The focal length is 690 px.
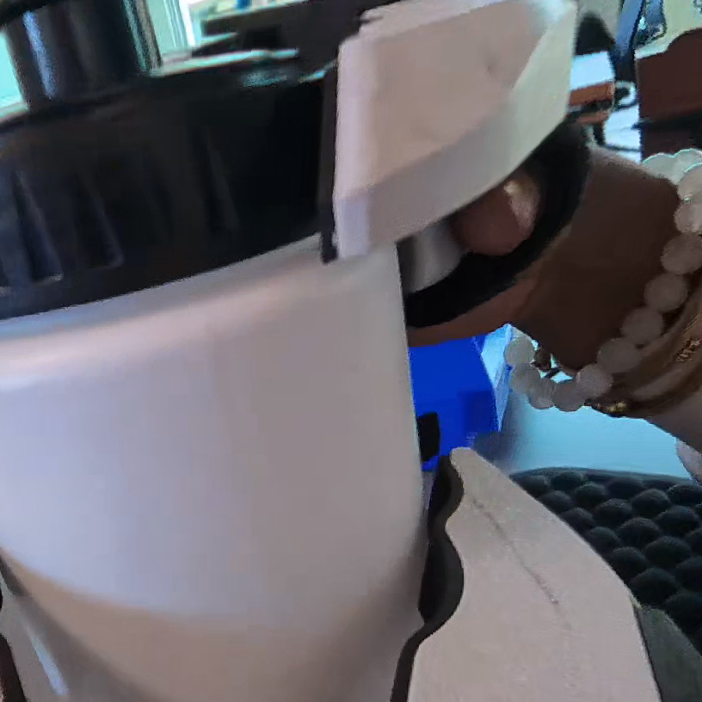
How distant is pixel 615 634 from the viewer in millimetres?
85

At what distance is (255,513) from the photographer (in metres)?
0.081

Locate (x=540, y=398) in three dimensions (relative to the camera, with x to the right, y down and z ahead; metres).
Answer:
(0.058, 0.019, 0.239)

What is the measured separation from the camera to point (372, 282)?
0.085 meters

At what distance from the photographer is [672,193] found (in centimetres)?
21.0

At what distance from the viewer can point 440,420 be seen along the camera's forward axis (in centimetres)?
38.6

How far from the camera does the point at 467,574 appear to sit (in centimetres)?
9.3

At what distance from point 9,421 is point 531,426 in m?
0.387

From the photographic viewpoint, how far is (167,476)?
7.6cm

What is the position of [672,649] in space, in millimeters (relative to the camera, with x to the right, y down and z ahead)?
(37, 36, 84)

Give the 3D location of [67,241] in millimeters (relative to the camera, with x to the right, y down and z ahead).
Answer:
(-29, -10, 69)

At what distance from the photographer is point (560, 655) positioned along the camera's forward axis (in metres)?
0.080

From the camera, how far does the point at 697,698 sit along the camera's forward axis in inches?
3.04
